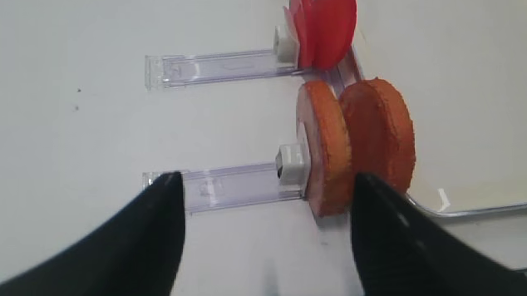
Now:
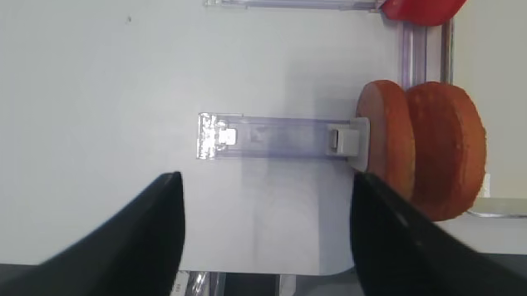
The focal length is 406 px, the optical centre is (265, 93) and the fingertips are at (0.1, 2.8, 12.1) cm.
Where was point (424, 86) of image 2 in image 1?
[347, 89]
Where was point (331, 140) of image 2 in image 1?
[277, 166]
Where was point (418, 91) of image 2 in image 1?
[344, 95]
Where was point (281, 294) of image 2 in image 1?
out of view
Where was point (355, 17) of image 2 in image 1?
[281, 82]
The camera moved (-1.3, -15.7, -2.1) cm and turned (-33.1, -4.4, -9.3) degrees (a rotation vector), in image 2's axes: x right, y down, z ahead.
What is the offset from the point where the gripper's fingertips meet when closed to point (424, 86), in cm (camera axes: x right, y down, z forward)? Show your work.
Same point in image 1: (347, 89)
Lens distortion: small
Without the rotation = (347, 89) rotated by (33.1, 4.4, 9.3) degrees = (421, -158)
Disparity in y = -158 − 86 = -244 px
Pixels from centre = -158 − 93 = -251 px
Depth = (focal length × move down − pixels from centre × move ahead) / disparity = (406 × (-15.7) − (-251) × (-2.1)) / (-244) = (-6374.2 − 527.1) / (-244) = -6901.3 / (-244) = 28.3 cm
Right of the camera = (x − centre x) × depth / focal length = (424 − 265) × 28.3 / 406 = 11.1 cm
Down from the camera = (y − centre y) × depth / focal length = (86 − 93) × 28.3 / 406 = -0.5 cm
Offset = (right, down, depth) − fingertips = (11.1, -0.5, 28.3) − (0.1, 2.8, 12.1) = (11.0, -3.3, 16.2) cm
Between the fingers? no
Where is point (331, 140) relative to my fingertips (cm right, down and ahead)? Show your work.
Same point in image 1: (277, 166)
Lens distortion: small
Without the rotation = (277, 166) rotated by (33.1, 4.4, 9.3) degrees = (319, -74)
Disparity in y = -74 − 140 = -214 px
Pixels from centre = -74 − 93 = -167 px
Depth = (focal length × move down − pixels from centre × move ahead) / disparity = (406 × (-15.7) − (-167) × (-2.1)) / (-214) = (-6374.2 − 350.7) / (-214) = -6724.9 / (-214) = 31.4 cm
Right of the camera = (x − centre x) × depth / focal length = (331 − 265) × 31.4 / 406 = 5.1 cm
Down from the camera = (y − centre y) × depth / focal length = (140 − 93) × 31.4 / 406 = 3.6 cm
Offset = (right, down, depth) − fingertips = (5.1, 3.6, 31.4) − (0.1, 2.8, 12.1) = (5.0, 0.8, 19.3) cm
Between the fingers? no
